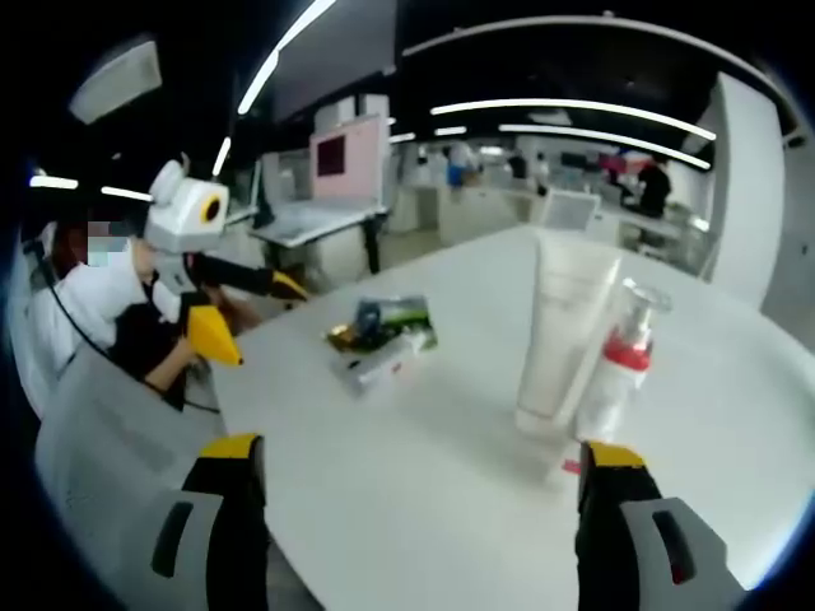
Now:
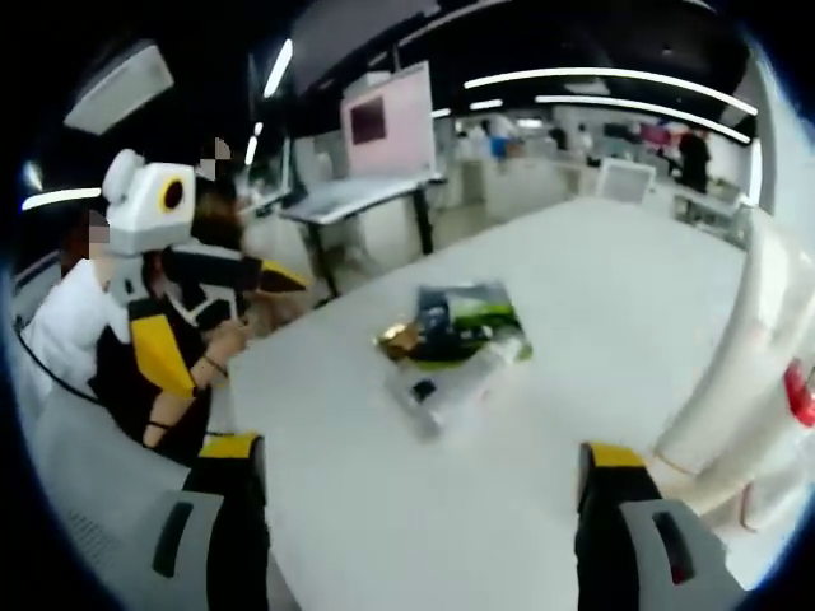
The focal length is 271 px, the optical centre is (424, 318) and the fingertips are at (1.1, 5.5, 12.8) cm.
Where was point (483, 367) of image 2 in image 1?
[395, 350]
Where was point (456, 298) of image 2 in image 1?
[387, 307]
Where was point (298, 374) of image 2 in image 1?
[267, 359]
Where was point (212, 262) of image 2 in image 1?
[234, 268]
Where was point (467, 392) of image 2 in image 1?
[382, 363]
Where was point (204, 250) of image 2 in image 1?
[225, 257]
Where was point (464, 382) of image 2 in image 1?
[381, 357]
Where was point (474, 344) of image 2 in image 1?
[394, 336]
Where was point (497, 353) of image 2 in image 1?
[408, 341]
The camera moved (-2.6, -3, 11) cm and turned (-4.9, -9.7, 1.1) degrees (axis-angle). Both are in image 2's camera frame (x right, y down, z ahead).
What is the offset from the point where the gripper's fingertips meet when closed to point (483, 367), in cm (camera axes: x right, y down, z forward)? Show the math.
In image 1: (395, 350)
Lens distortion: small
Corrected for the turn = (395, 350) rotated by (4.9, 9.7, -1.1) degrees = (441, 327)
Disparity in x = 441 − 483 = -42 px
Pixels from centre = 441 − 424 = 17 px
Depth = (focal length × move right − pixels from centre × move ahead) ÷ disparity = (271 × (-2.6) − 17 × 11) ÷ (-42) = (-704.6 − 187) ÷ (-42) = -891.6 ÷ (-42) = 21.2 cm
Right of the camera ≈ 4.8 cm
Down from the camera ≈ 3.9 cm
Offset = (right, down, depth) − fingertips = (4.8, 3.9, 21.2) − (1.1, 5.5, 12.8) = (3.7, -1.6, 8.4) cm
Between the fingers? no
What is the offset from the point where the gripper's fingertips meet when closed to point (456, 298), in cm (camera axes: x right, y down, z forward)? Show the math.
In image 1: (387, 307)
Lens distortion: small
Corrected for the turn = (387, 307) rotated by (4.9, 9.7, -1.1) degrees = (433, 284)
Disparity in x = 433 − 456 = -23 px
Pixels from centre = 433 − 424 = 9 px
Depth = (focal length × move right − pixels from centre × move ahead) ÷ disparity = (271 × (-2.6) − 9 × 11) ÷ (-23) = (-704.6 − 99) ÷ (-23) = -803.6 ÷ (-23) = 34.9 cm
Right of the camera = (x − centre x) × depth ÷ focal length = (456 − 424) × 34.9 ÷ 271 = 4.1 cm
Down from the camera = (y − centre y) × depth ÷ focal length = (298 − 318) × 34.9 ÷ 271 = -2.6 cm
Offset = (right, down, depth) − fingertips = (4.1, -2.6, 34.9) − (1.1, 5.5, 12.8) = (3.0, -8.1, 22.1) cm
Between the fingers? no
